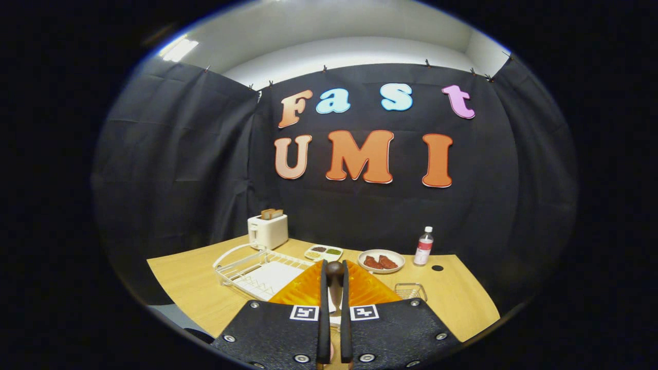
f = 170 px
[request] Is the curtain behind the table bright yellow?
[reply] No, it is black.
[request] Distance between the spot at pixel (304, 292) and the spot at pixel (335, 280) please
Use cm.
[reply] approx. 3.7 centimeters
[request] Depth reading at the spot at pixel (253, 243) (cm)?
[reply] approx. 61.5 centimeters
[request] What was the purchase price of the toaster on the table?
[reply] The price of the toaster cannot be determined from the photo.
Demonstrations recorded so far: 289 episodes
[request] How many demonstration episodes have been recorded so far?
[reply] 289 episodes
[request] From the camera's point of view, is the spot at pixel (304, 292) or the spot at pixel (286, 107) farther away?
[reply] the spot at pixel (286, 107)
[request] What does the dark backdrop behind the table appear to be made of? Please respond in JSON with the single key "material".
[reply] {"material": "fabric"}
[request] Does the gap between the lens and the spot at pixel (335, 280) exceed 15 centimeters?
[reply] nope
